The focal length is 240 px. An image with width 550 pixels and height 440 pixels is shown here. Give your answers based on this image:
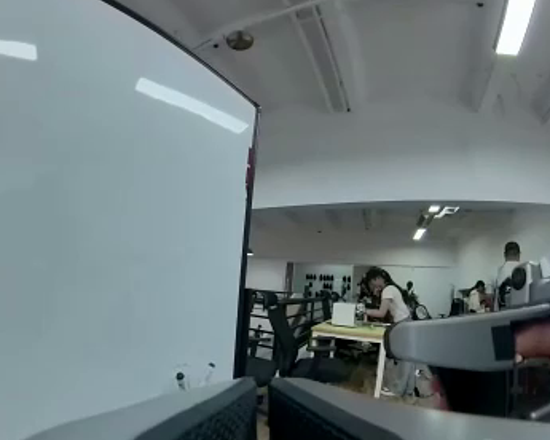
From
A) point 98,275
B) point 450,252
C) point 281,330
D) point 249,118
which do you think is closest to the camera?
point 98,275

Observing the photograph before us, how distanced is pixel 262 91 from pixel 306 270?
3078 mm

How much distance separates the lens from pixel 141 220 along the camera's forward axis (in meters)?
0.414

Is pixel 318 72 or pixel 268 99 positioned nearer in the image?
pixel 318 72

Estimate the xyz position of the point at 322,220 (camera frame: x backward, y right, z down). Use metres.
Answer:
(-4.527, 0.900, 0.005)

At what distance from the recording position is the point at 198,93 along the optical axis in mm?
561

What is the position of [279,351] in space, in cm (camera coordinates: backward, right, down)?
(-202.1, 5.5, 122.0)

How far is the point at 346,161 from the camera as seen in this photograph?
2.761 metres

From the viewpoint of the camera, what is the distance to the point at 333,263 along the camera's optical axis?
4.428 meters

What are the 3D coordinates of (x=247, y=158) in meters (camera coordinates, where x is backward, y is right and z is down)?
(-0.690, -0.076, -0.177)

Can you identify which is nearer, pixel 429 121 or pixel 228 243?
pixel 228 243

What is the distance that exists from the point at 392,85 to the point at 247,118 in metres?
2.610

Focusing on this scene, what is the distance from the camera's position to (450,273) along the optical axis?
3.960m

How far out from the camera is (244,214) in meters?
0.653

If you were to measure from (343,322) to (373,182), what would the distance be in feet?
5.252

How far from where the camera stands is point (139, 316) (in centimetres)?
38.0

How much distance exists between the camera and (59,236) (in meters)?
0.294

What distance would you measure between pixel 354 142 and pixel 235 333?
272.1 cm

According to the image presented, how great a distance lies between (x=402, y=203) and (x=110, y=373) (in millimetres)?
2792

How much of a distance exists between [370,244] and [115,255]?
15.314 ft

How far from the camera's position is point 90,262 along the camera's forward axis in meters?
0.327

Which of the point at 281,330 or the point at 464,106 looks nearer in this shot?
the point at 281,330

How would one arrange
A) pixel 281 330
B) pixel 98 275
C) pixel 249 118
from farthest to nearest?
pixel 281 330, pixel 249 118, pixel 98 275
